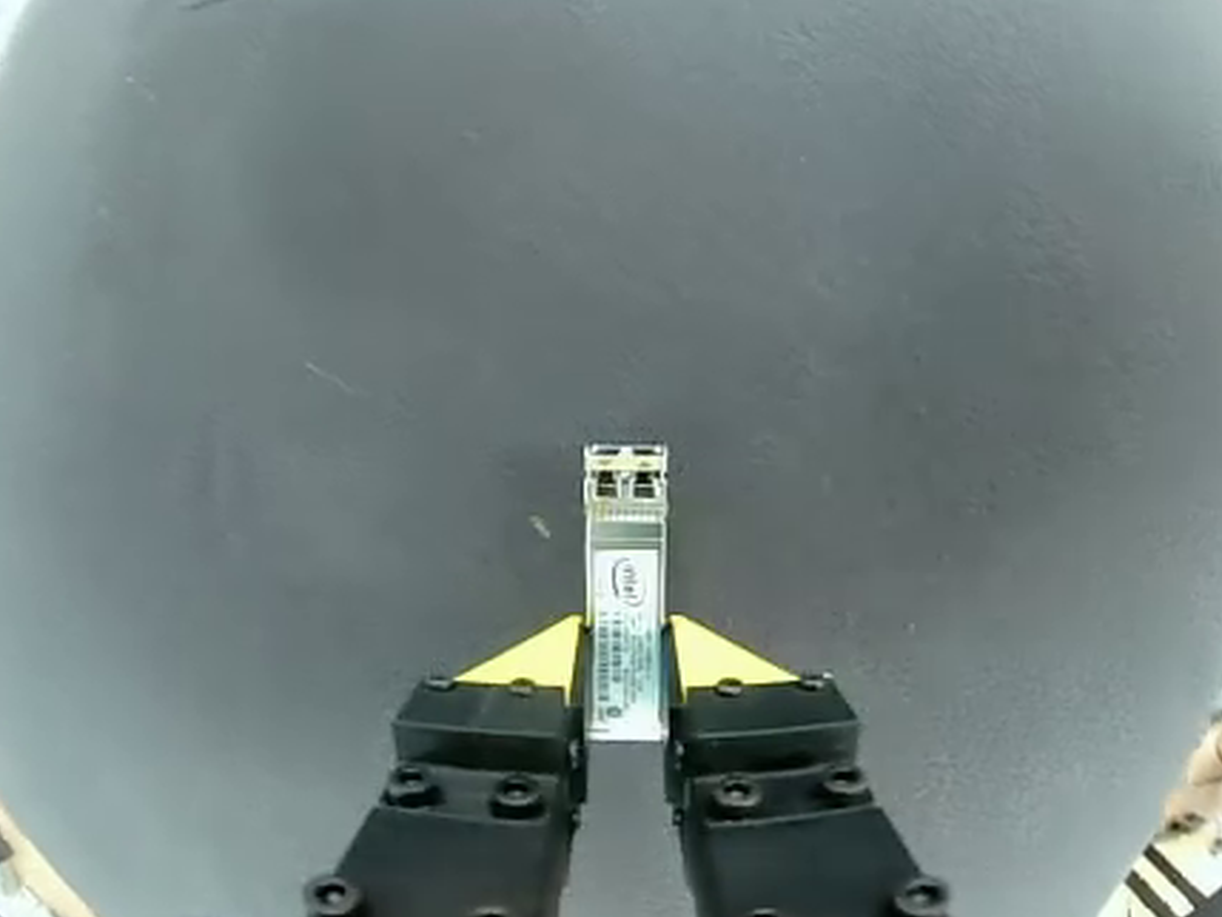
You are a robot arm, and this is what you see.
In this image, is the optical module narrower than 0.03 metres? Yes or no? yes
